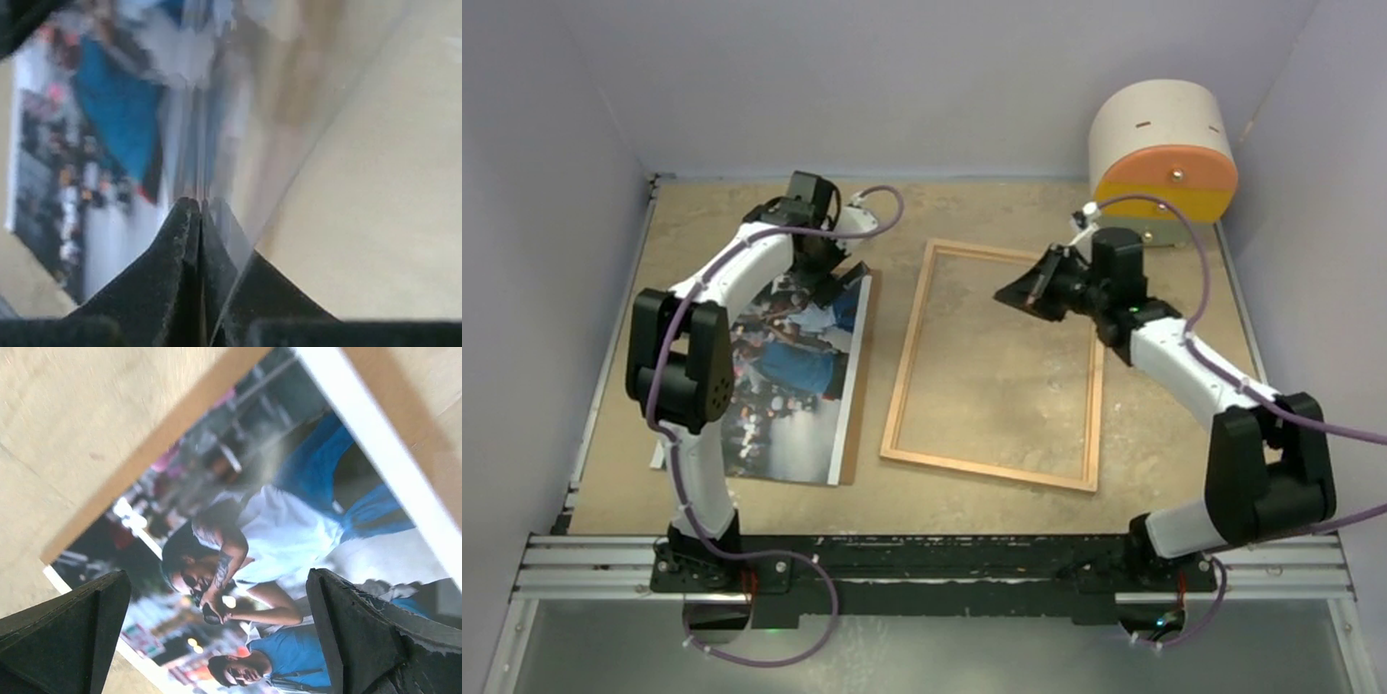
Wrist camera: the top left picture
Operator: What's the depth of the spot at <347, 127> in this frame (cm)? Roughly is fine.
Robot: 32
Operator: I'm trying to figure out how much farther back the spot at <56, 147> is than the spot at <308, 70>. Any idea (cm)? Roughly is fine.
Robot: 25
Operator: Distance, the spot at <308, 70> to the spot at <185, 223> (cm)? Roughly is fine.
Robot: 23
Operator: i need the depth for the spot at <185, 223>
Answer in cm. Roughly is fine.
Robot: 12
